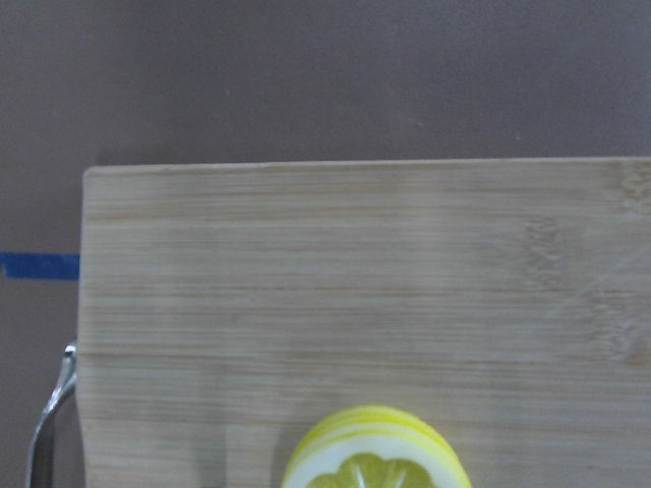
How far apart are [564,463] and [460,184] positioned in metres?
0.096

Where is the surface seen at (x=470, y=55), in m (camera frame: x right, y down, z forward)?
(0.053, -0.069, 0.173)

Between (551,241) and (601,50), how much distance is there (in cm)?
7.5

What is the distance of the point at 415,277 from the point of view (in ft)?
0.514

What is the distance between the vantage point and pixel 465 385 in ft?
0.507

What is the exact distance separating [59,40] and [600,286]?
22.1cm

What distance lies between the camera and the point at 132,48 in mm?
185

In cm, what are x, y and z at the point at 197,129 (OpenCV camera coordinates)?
(-5.0, -4.4, 18.2)

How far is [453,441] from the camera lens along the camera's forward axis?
0.508ft

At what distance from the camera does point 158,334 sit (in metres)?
0.164

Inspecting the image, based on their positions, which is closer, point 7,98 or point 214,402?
point 214,402

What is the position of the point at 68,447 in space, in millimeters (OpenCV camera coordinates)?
(-101, 81, 184)

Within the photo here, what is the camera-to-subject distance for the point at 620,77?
0.167 m

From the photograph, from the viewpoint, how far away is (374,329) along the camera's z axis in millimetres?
158

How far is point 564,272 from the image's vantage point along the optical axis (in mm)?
153

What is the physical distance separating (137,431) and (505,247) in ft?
0.460

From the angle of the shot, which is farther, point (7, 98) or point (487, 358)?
point (7, 98)

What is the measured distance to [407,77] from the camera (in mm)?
175

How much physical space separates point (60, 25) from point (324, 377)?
17.3 cm

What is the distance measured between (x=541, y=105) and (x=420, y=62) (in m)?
0.046
